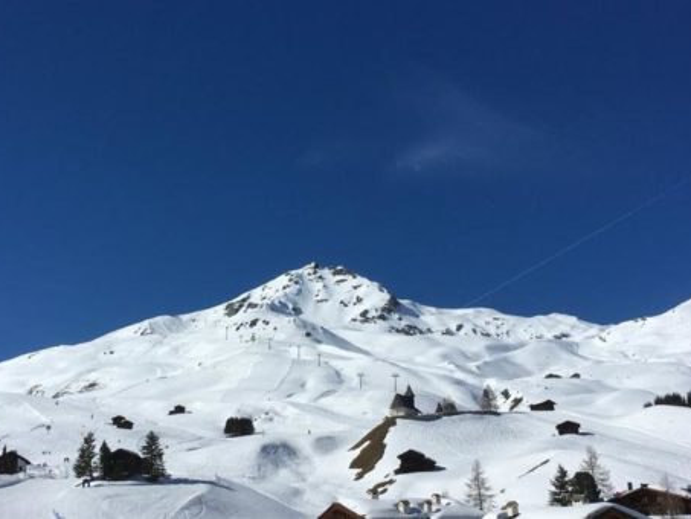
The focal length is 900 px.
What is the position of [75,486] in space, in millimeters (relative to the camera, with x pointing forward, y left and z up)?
(74934, 22784, -19175)

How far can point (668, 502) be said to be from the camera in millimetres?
67633

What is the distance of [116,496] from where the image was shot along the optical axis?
7044 centimetres

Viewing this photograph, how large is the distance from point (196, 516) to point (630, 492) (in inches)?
1313

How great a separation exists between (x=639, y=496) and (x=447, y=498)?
14.8 m

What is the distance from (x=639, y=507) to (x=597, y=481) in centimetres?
1008

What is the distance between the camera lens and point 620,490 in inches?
3166

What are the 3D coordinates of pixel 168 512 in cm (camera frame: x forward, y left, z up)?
(6678, 1324, -1893)

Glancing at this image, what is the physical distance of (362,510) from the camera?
2325 inches

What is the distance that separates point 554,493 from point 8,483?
46804mm

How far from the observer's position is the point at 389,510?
58.8 metres

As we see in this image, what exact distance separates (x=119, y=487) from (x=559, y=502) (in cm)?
3590

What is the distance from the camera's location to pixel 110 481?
256ft

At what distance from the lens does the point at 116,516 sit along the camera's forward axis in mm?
64212

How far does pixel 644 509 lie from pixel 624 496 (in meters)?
1.62

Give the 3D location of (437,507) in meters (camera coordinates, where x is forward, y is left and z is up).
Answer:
(67.17, -6.73, -18.38)

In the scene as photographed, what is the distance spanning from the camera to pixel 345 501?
200ft

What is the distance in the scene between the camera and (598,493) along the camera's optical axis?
74844 millimetres
